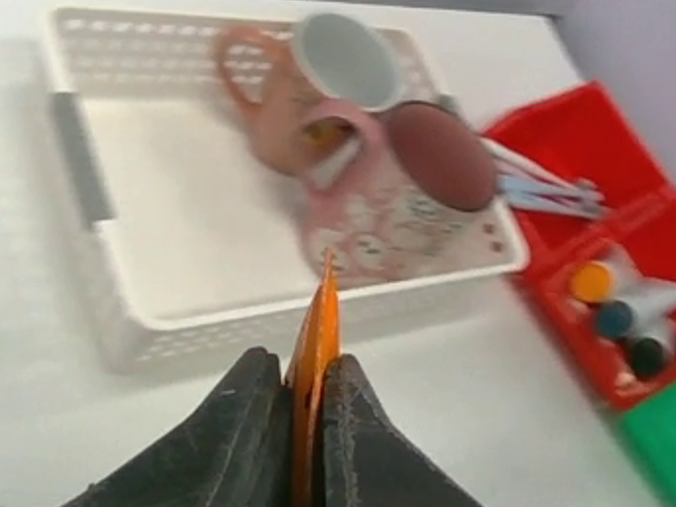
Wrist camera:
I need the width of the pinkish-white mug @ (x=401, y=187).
I'd put it at 12.3 centimeters.
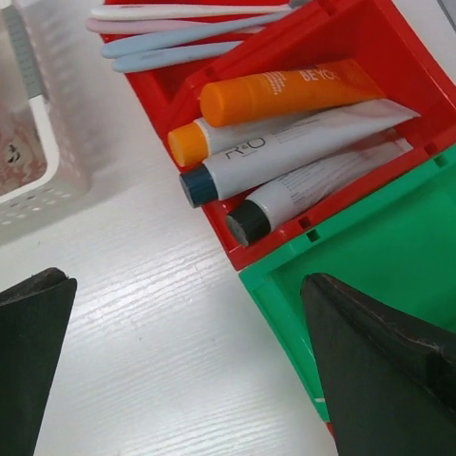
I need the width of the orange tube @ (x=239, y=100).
I'd put it at 2.8 centimeters.
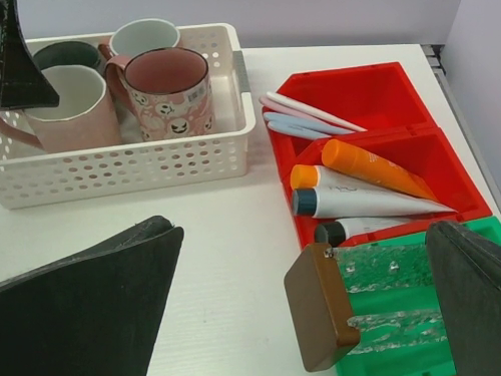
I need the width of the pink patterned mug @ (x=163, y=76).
I'd put it at 8.3 centimeters.
